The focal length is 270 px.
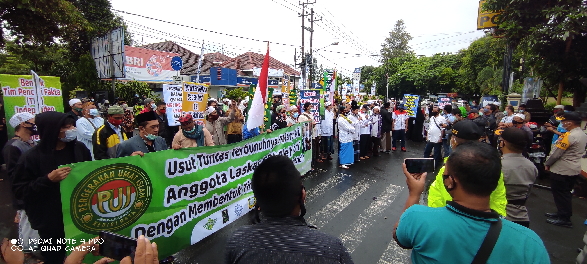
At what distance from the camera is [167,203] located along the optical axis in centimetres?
298

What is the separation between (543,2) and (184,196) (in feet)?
35.6

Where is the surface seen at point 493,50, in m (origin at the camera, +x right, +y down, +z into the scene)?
(19.66, -8.06, 26.41)

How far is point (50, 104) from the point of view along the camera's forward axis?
556 cm

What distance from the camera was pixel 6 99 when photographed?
502 centimetres

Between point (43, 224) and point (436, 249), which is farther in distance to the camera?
point (43, 224)

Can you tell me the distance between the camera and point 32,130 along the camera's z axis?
387 centimetres

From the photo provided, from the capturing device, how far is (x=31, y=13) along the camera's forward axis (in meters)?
7.36

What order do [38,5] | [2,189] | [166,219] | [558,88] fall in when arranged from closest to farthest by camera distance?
1. [166,219]
2. [2,189]
3. [38,5]
4. [558,88]

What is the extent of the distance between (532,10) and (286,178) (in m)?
10.5

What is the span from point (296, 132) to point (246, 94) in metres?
11.7

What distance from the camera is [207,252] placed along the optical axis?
3.42 m

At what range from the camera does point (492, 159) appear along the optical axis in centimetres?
136

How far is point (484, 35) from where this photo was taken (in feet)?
99.0

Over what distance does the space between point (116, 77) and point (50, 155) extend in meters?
18.9

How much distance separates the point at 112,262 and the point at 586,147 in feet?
22.7

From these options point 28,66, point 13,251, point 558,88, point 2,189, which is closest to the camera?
point 13,251

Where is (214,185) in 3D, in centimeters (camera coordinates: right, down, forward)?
(-104, 70, 352)

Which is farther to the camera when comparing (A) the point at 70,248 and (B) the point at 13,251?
(A) the point at 70,248

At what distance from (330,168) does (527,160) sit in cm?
510

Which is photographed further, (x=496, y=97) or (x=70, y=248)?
(x=496, y=97)

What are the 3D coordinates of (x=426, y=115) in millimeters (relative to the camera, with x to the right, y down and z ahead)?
(5233, -640, 10586)

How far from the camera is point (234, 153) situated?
3.88 meters
